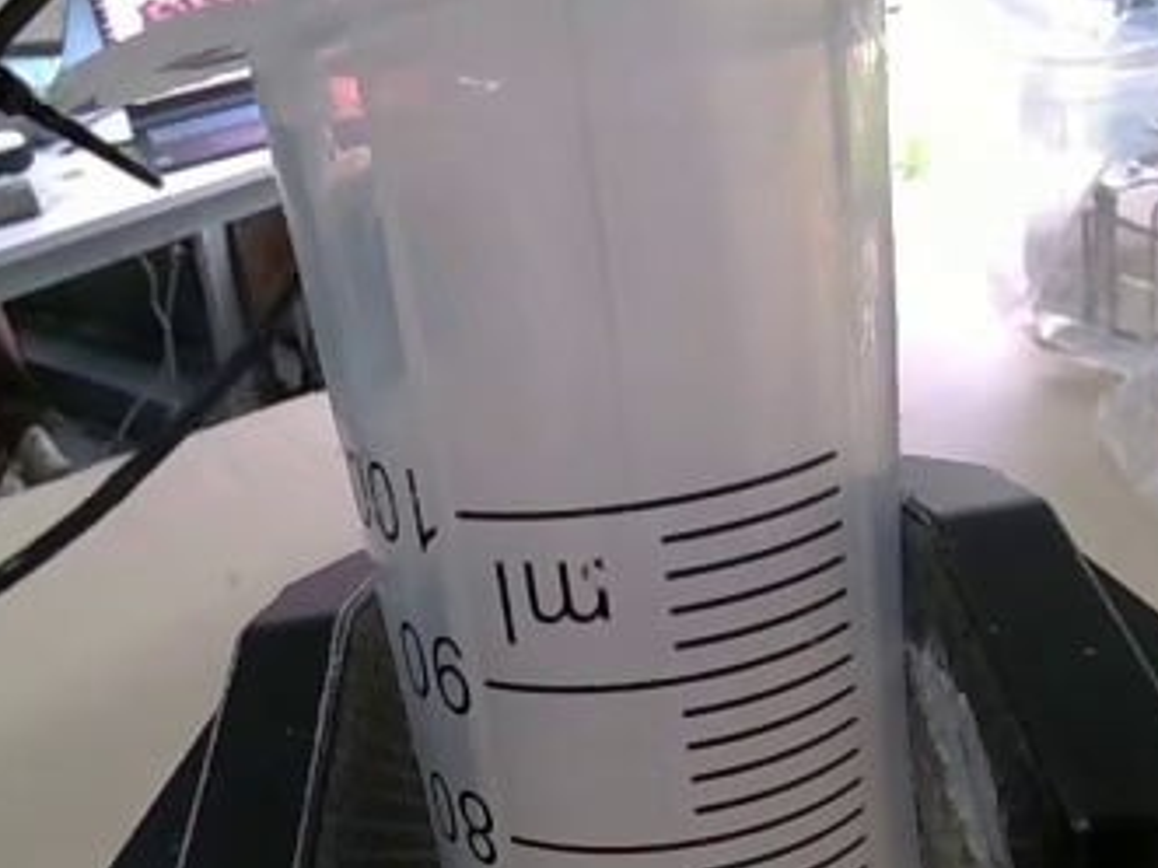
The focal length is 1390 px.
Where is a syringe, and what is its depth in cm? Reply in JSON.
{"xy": [610, 673], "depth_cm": 7.7}
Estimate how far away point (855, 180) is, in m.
0.076
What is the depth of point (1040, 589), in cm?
7.3
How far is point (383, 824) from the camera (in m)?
0.077
